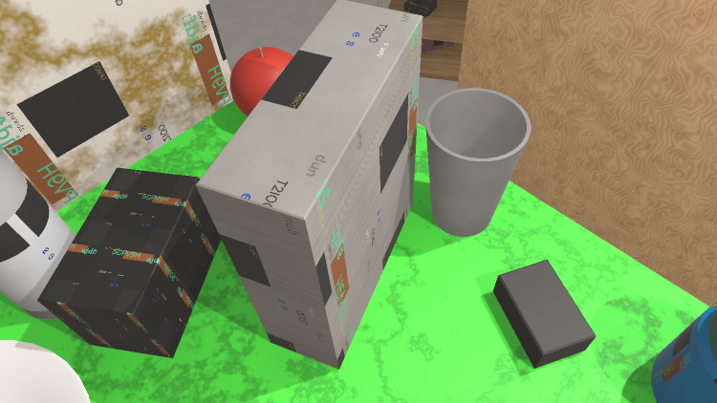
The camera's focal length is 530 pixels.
I need to know which of the block at (x=542, y=313) and the box at (x=323, y=178) is farther from the camera. Use a full sentence.
Checking the block at (x=542, y=313) against the box at (x=323, y=178), the farther from the camera turns out to be the block.
Estimate how far the block at (x=542, y=313) lies from the cup at (x=476, y=136) in the physical scene. Use a full sentence.
From the cup at (x=476, y=136) to the block at (x=542, y=313) it is 16 cm.
If I'm looking through this camera, how far away is the surface at (x=140, y=207)? Use a full sentence.
The range from the camera to the surface at (x=140, y=207) is 40 cm.
Report the depth value at the cup at (x=476, y=136). Use a full sentence.
In this image, the depth of the cup at (x=476, y=136) is roughly 45 cm.
Give me the range from the camera to the surface at (x=313, y=190). Use a full sentence.
The distance from the camera to the surface at (x=313, y=190) is 25 cm.
Depth of the surface at (x=152, y=87) from the viewer? Use a full sentence.
The z-distance from the camera to the surface at (x=152, y=87) is 79 cm.
How far is the surface at (x=550, y=167) from where the picture was taken? Use a full sentence.
The camera sees the surface at (x=550, y=167) at a depth of 95 cm.
Can you tell how far the surface at (x=490, y=178) is from the camera? Use a full sentence.
The range from the camera to the surface at (x=490, y=178) is 39 cm.
